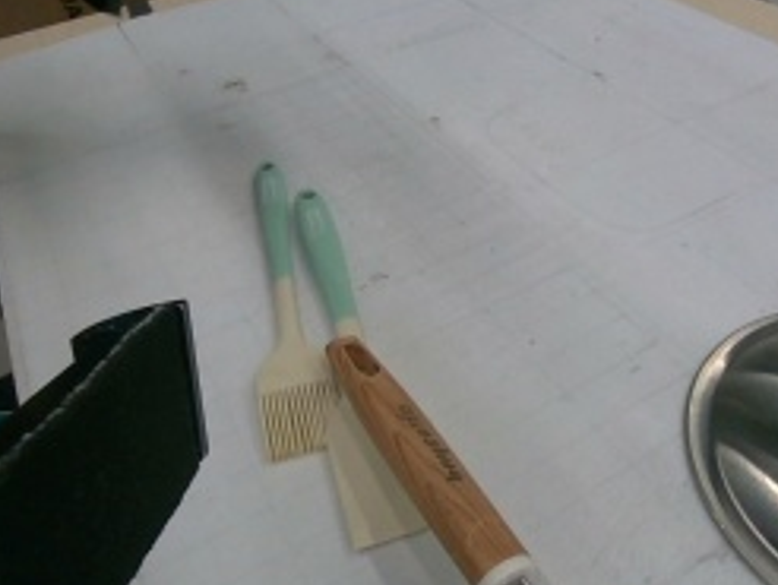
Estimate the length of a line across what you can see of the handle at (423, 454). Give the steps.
Physical size ~ 1.9 cm
Edge pixels: (397, 474), (443, 441)
Size in the image = sqrt((443 - 397)**2 + (474 - 441)**2) = 57 px
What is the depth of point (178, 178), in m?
0.406
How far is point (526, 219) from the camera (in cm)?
35.8
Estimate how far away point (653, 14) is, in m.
0.527
